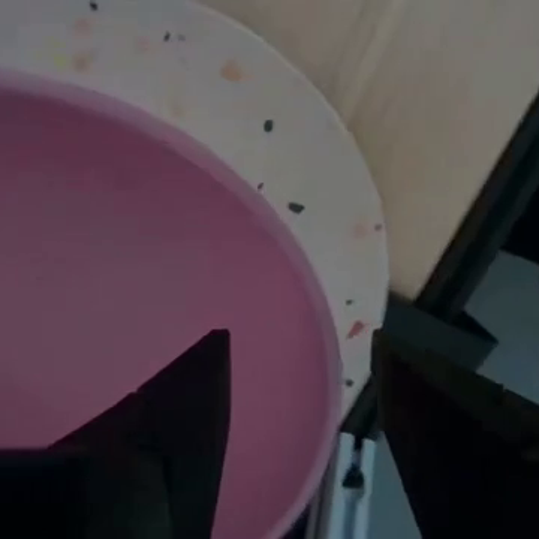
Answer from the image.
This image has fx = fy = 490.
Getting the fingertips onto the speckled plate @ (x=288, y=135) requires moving 0.1 centimetres left, 4.3 centimetres up and 7.9 centimetres forward.
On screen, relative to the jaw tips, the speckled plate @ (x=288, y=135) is higher.
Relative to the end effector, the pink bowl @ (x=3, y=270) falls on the left.
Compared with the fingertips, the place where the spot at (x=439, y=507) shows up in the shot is lower.
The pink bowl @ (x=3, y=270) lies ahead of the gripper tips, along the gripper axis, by 6.4 centimetres.
